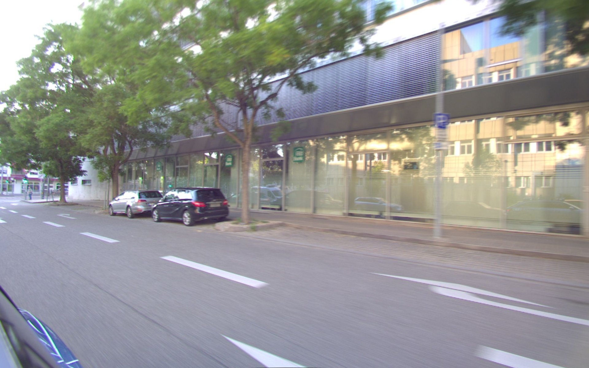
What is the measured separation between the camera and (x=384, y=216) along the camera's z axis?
12678mm

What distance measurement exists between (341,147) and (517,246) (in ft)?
25.3

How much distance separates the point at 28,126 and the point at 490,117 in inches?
834

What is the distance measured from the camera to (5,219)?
16.9 metres

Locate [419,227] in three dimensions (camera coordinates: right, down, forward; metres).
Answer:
(4.59, 1.54, 10.84)

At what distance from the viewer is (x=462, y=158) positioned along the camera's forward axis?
10.4 m

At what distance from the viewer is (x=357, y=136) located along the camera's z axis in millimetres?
13384

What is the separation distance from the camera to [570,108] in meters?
8.42

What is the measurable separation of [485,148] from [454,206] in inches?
81.1

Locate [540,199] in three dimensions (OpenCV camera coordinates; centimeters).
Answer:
(722, 47, 883)

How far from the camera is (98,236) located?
992 cm

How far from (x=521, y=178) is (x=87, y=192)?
3790 cm

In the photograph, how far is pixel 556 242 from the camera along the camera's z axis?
25.2 ft

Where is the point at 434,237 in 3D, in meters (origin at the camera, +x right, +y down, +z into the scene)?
(3.87, 1.43, 8.21)

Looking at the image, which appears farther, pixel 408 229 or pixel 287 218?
pixel 287 218

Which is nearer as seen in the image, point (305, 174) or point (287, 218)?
point (287, 218)

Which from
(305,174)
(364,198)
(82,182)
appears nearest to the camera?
(364,198)

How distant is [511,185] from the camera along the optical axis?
9.27m

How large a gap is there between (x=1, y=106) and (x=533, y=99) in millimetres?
34120

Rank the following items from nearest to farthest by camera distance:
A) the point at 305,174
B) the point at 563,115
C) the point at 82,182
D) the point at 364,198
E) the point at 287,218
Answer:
1. the point at 563,115
2. the point at 364,198
3. the point at 287,218
4. the point at 305,174
5. the point at 82,182

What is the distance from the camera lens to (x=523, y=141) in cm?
907

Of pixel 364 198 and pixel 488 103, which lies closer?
pixel 488 103

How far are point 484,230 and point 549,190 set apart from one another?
78.1 inches
